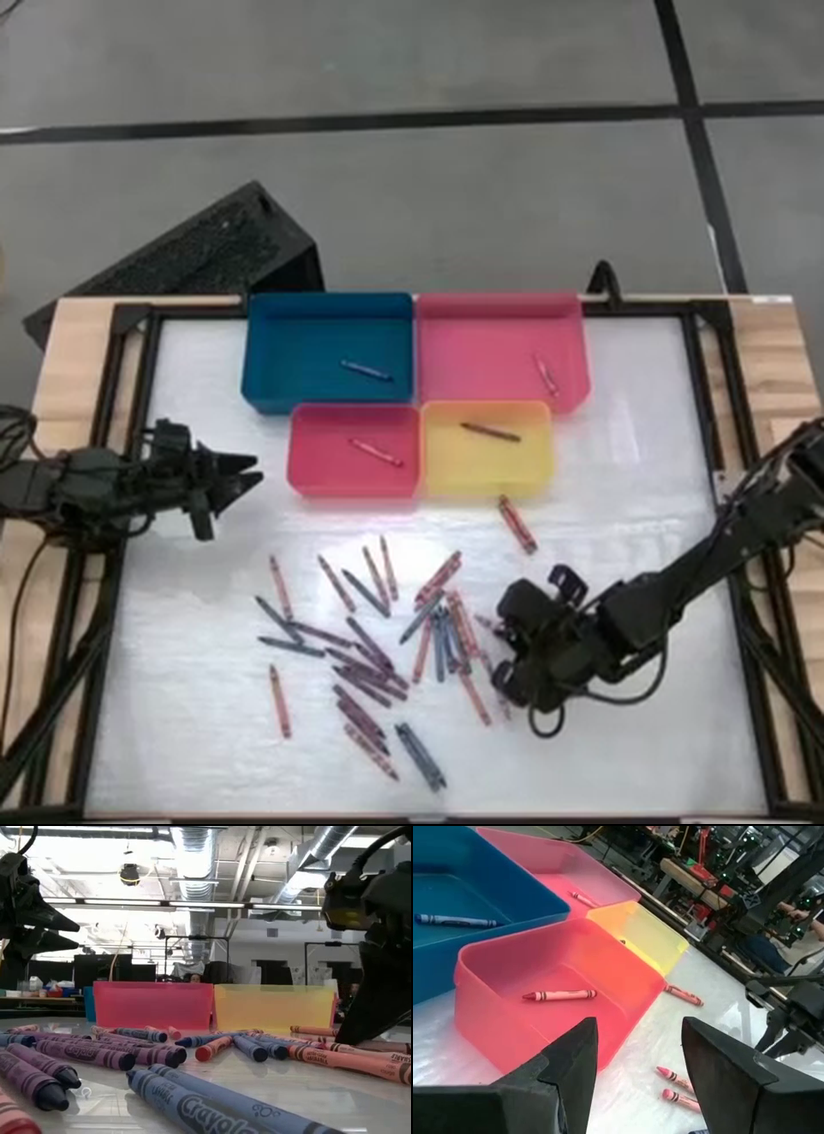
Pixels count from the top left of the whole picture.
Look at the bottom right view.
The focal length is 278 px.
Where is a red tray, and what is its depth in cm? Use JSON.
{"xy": [616, 989], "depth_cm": 34.9}
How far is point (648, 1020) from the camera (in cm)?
37.5
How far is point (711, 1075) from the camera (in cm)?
8.0
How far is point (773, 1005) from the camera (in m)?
0.424
